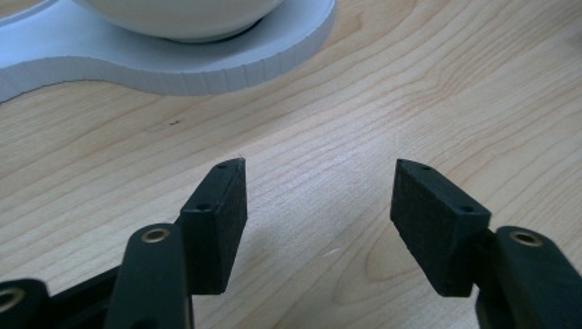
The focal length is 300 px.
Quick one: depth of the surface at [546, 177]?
Around 13.4 cm
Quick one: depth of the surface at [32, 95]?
Around 15.5 cm
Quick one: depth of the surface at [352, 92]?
Around 15.9 cm
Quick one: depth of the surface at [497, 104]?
Around 15.6 cm
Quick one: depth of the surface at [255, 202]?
Around 12.6 cm
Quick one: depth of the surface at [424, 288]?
Around 10.9 cm
